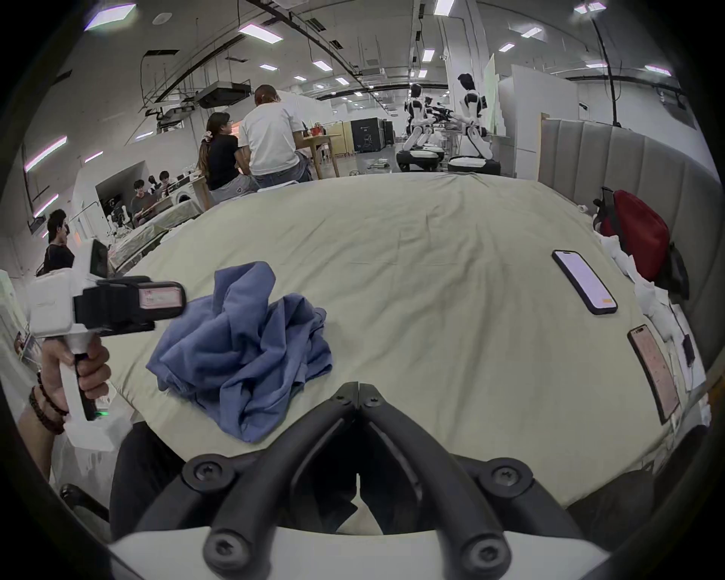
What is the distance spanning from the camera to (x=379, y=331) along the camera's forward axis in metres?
0.24

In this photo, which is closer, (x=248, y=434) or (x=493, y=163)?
(x=248, y=434)

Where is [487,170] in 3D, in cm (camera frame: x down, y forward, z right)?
(-149.4, 210.8, 155.3)

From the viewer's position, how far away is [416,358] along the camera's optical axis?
20.4 centimetres

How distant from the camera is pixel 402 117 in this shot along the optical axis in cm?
538.1

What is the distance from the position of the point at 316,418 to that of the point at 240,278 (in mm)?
161

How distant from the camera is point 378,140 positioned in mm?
6042

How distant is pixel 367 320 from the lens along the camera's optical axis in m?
0.25

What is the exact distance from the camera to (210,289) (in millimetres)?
352

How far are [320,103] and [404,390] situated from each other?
813.9 centimetres

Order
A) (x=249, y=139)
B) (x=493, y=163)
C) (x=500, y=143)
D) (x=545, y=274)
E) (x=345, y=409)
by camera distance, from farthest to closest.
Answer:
(x=500, y=143) > (x=493, y=163) > (x=249, y=139) > (x=545, y=274) > (x=345, y=409)

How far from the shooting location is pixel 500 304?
240 millimetres

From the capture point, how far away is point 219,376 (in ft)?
0.53

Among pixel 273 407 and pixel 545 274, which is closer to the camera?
pixel 273 407

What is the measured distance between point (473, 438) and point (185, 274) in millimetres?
648

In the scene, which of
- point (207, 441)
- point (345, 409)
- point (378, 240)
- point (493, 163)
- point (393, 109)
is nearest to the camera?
point (345, 409)

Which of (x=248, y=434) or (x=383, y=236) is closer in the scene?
(x=248, y=434)

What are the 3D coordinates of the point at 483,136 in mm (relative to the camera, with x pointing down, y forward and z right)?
(-1991, 2016, 1560)

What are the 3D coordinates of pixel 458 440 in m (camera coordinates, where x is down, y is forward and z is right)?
(0.122, 0.136, 0.078)

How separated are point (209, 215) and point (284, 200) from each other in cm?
58.4

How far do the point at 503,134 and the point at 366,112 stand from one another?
5272 millimetres

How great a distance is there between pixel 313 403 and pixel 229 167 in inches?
71.91

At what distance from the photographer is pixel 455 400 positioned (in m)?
0.16
